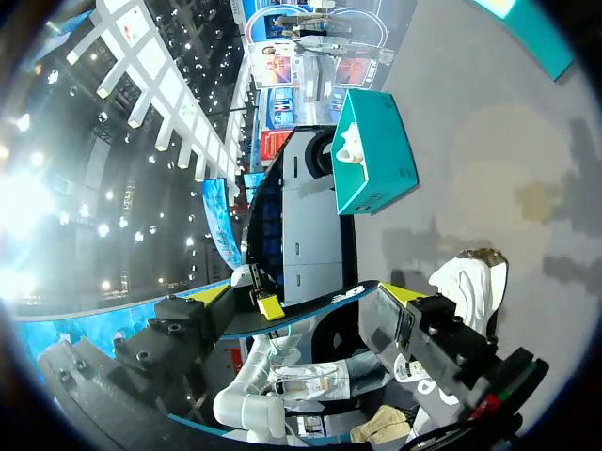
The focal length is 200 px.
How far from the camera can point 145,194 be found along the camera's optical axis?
4330mm

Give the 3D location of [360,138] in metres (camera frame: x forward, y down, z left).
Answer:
(0.441, -0.187, -0.133)

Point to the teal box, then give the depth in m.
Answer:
(376, 164), 0.429 m

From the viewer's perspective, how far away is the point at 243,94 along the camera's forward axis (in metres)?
6.645

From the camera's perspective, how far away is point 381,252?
0.692m

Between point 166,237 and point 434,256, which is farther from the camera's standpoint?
point 166,237

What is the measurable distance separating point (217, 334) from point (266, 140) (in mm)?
6829

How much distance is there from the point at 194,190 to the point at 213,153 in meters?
1.525

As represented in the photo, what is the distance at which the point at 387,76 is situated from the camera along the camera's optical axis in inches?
18.63

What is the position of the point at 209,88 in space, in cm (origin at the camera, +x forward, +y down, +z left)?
(590.9, -494.8, 370.9)

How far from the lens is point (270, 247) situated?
9.170 ft

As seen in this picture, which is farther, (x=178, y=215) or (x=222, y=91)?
(x=222, y=91)

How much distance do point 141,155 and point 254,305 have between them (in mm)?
6199

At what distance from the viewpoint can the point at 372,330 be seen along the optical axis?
745 mm

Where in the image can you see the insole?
(348,295)

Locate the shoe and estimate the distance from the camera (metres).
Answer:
(470,283), 0.182 metres

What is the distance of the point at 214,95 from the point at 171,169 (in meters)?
3.444

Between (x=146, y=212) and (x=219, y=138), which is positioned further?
(x=219, y=138)

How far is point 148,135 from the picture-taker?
163.02 inches

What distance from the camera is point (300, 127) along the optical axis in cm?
312.0
